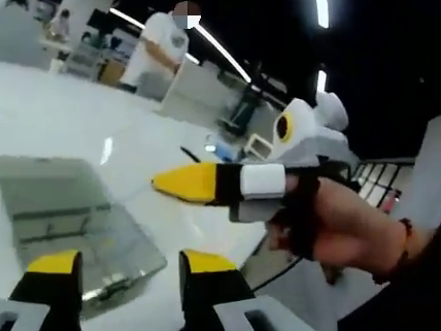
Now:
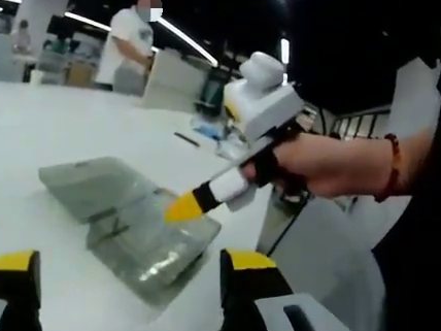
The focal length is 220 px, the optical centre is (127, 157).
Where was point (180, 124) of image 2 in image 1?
[193, 138]
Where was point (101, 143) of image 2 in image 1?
[89, 143]
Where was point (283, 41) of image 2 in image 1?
[321, 73]
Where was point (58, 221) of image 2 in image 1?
[0, 210]
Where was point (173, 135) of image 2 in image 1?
[179, 149]
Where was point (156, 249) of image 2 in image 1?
hidden
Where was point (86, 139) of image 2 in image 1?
[75, 136]
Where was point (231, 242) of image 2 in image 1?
hidden
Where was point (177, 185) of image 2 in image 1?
[153, 203]
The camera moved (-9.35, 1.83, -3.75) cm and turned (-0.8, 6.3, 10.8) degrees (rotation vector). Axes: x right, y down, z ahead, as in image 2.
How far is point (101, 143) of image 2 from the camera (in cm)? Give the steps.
Same point in image 1: (89, 143)
Lens distortion: small
Corrected for the turn = (89, 143) rotated by (0.8, -6.3, -10.8) degrees = (61, 149)
Parallax in x = 61 - 101 = -40 px
Pixels from centre = 61 - 127 = -66 px
Depth = (focal length · move right - pixels from centre · move ahead) / parallax = (220 · (-9.35) - (-66) · (-3.75)) / (-40) = (-2057 - 247.5) / (-40) = -2304.5 / (-40) = 57.6 cm
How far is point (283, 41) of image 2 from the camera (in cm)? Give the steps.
Same point in image 1: (321, 73)
Lens distortion: too large to triangulate
Estimated depth ≈ 312.0 cm
